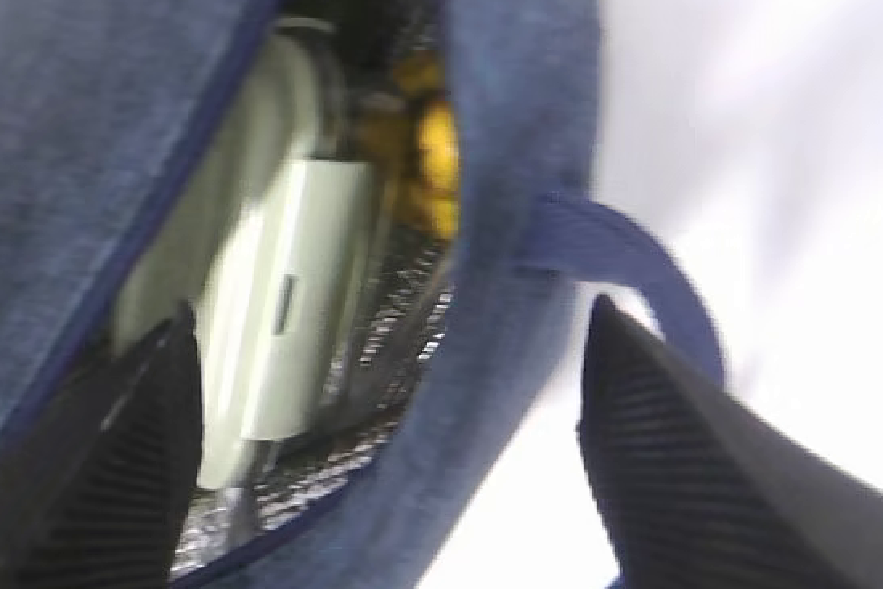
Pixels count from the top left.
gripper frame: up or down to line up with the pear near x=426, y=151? Down.
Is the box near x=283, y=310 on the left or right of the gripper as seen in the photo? Left.
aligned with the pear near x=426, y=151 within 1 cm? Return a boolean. False
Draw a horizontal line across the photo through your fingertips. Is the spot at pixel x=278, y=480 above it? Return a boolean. False.
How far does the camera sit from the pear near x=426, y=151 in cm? 26.4 cm.
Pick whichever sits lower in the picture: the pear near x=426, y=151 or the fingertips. The fingertips.
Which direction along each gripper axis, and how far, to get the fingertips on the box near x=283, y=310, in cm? 2.9 cm left, 4.9 cm down and 9.4 cm forward.
